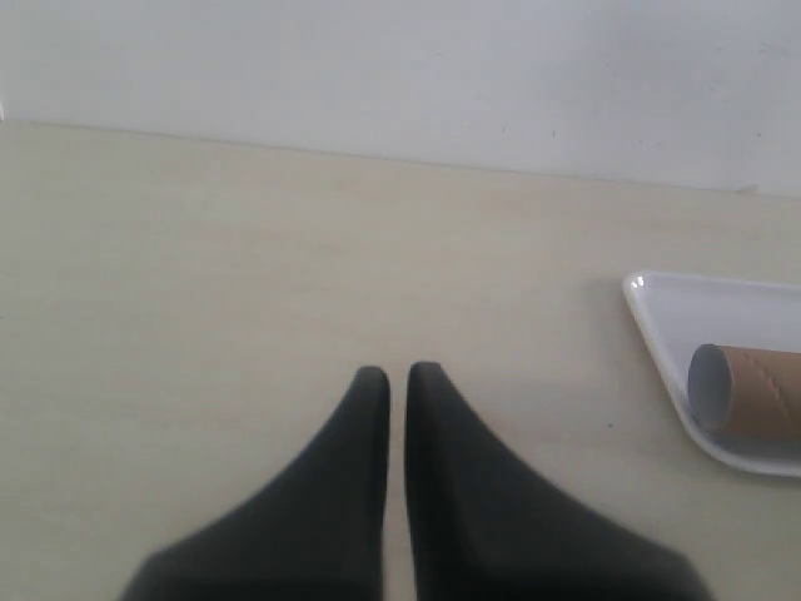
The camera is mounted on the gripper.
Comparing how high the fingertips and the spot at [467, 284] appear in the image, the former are lower.
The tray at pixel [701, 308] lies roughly 42.6 centimetres from the fingertips.
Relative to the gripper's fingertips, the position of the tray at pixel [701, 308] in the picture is higher.
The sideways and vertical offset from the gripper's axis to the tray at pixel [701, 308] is 23.1 centimetres right and 12.1 centimetres down.
